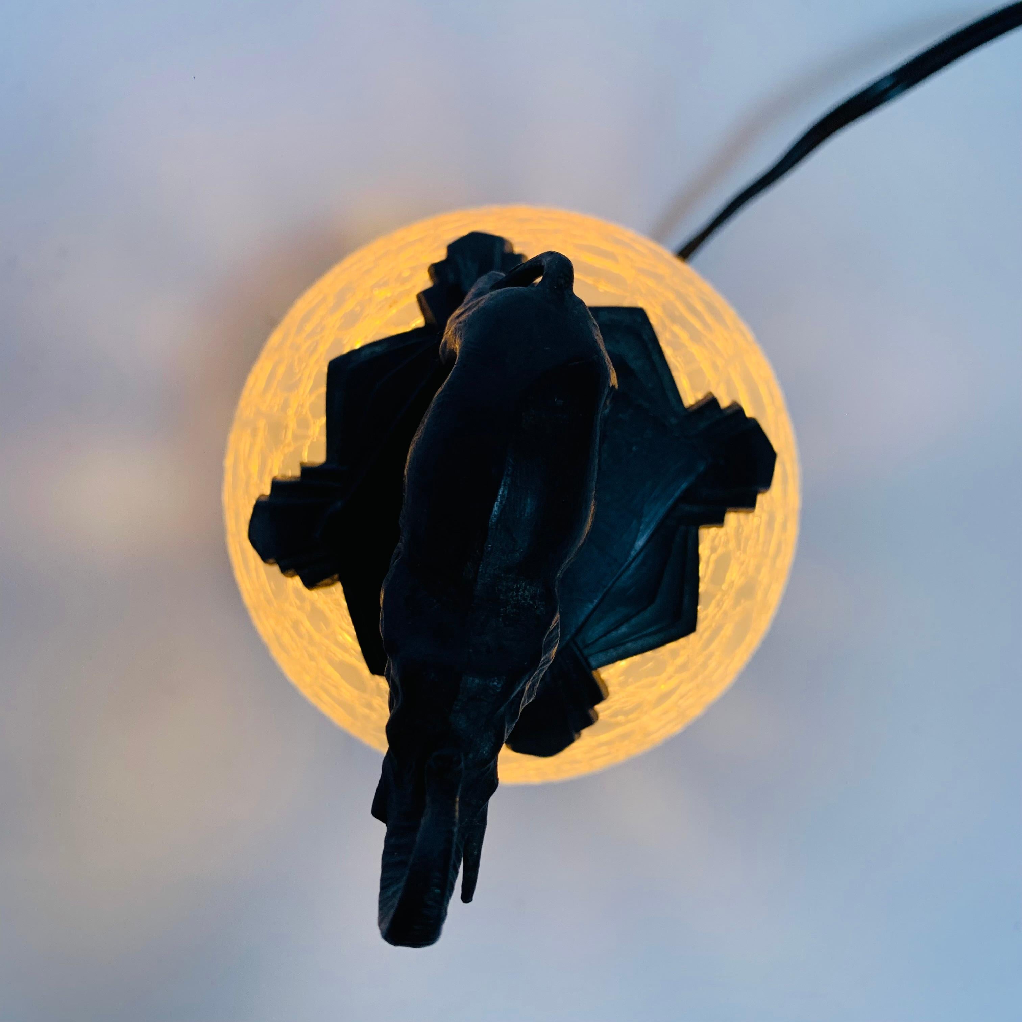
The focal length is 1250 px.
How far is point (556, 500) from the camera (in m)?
0.299
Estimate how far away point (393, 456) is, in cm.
36.6
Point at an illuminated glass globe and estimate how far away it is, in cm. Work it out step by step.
Position in the image: (395, 309)
Opposite edges: (244, 386), (788, 558)
Apparent size = sqrt((788 - 244)**2 + (558 - 386)**2) = 571 px
Physical size ~ 19.2 cm
Distance = focal length * physical size / apparent size = 1250 * 19.2 / 571 = 42.0 cm
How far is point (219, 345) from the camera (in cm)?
56.9
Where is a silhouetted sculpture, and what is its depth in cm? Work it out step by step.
Position in the image: (504, 535)
Opposite edges: (396, 943), (570, 264)
Apparent size = sqrt((570 - 396)**2 + (943 - 264)**2) = 701 px
Physical size ~ 17.3 cm
Distance = focal length * physical size / apparent size = 1250 * 17.3 / 701 = 30.8 cm
